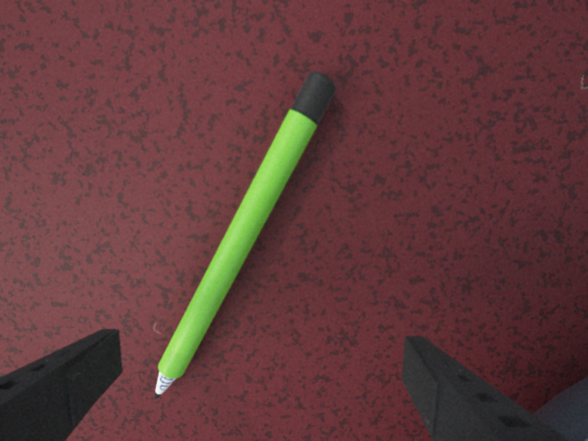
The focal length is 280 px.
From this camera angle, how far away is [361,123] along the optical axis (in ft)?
0.31

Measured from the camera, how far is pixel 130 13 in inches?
3.56

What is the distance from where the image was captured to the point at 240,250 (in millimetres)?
95

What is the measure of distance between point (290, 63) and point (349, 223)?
5.7 centimetres

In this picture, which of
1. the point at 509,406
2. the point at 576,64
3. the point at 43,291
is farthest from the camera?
the point at 43,291

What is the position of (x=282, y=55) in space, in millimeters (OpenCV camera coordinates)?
(-4, -53, 91)

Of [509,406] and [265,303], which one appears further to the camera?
[265,303]

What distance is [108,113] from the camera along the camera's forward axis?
0.316 feet

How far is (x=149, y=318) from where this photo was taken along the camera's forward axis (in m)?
0.11

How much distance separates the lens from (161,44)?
0.301 feet

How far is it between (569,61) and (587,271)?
72 mm

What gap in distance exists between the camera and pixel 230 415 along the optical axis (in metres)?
0.12

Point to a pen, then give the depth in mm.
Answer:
(246, 224), 92 mm

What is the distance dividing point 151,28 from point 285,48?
0.143 ft

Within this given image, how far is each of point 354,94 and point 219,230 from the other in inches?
2.59

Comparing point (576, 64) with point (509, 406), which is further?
point (576, 64)

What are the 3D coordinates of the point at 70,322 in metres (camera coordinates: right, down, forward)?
(-0.088, 0.040, 0.112)

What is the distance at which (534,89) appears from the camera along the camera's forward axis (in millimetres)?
91
